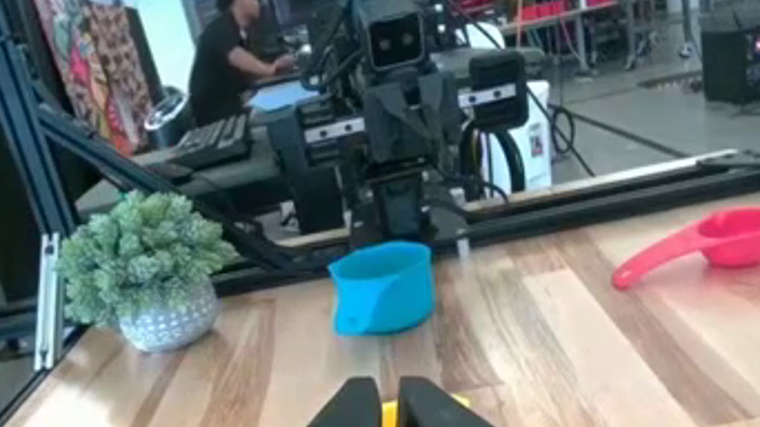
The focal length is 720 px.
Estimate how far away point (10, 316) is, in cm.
87.0
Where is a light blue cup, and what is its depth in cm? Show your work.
Position in the image: (383, 274)
Edge pixels: (338, 292), (431, 284)
Span in the image = √((431 - 338)² + (292 - 284)²) = 93 px
Physical span ≈ 7.9 cm
Distance from the camera = focal length · physical span / span in the image = 720 · 7.9 / 93 = 61.2 cm
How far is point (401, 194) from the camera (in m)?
0.715
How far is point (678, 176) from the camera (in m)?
0.776
